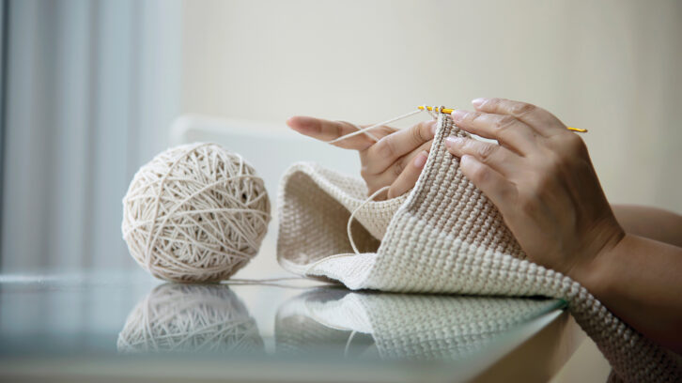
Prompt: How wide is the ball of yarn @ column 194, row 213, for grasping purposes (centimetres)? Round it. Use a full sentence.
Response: For the ball of yarn @ column 194, row 213, the width is 11 centimetres.

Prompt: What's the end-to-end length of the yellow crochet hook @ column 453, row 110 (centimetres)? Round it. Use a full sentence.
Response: The span of the yellow crochet hook @ column 453, row 110 along its longest direction is 13 centimetres.

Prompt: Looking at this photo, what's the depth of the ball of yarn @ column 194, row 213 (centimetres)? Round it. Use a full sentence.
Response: The ball of yarn @ column 194, row 213 appears at a camera distance of 66 centimetres.

